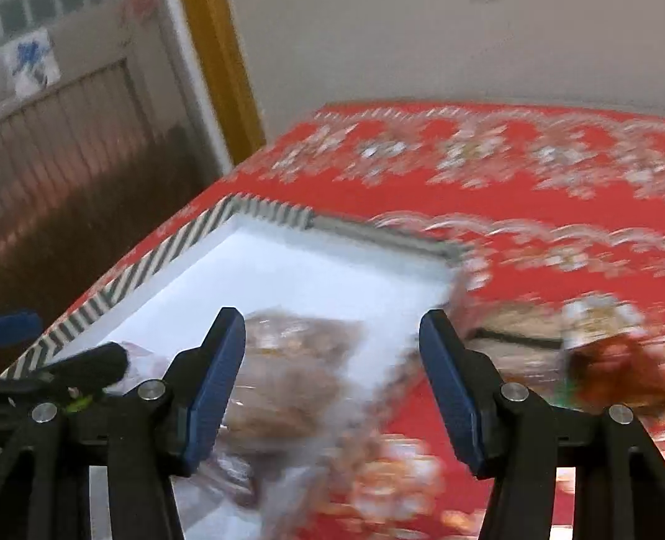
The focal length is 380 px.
Input: Which of these two is further from the camera: the point at (537, 207), the point at (586, 353)?
Output: point at (537, 207)
Input: Based on this photo, what's the distance between the point at (173, 293) and the point at (374, 107) in cm?
Output: 43.7
Input: Could you estimate how far the point at (410, 301) is from the camera in cm?
Output: 23.7
Input: how far apart the point at (272, 398) and the point at (537, 207)
(Unit: cm)
Output: 26.4
Input: how far is it the point at (586, 353) to the point at (410, 301)
(Unit: cm)
Output: 11.4
Input: Range to the point at (272, 398) in cm?
Output: 13.7
